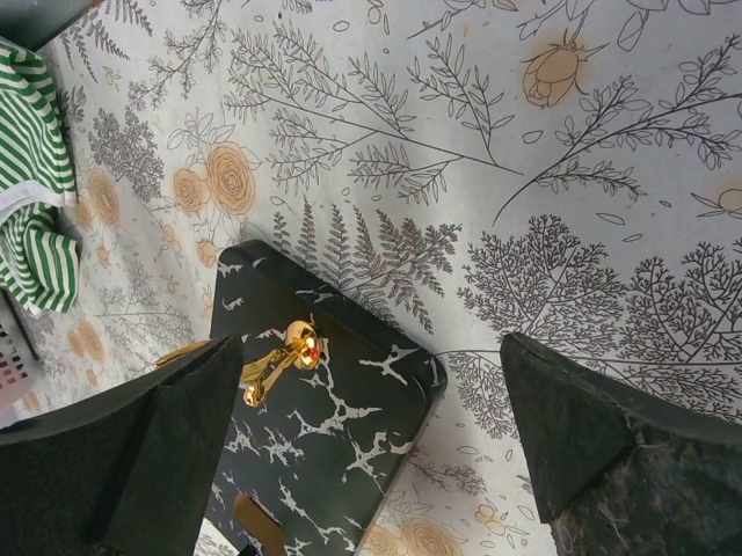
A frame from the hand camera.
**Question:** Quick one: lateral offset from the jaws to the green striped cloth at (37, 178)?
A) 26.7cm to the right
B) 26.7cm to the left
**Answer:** B) 26.7cm to the left

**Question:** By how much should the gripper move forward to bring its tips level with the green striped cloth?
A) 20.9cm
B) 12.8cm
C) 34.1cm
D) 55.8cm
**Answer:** A) 20.9cm

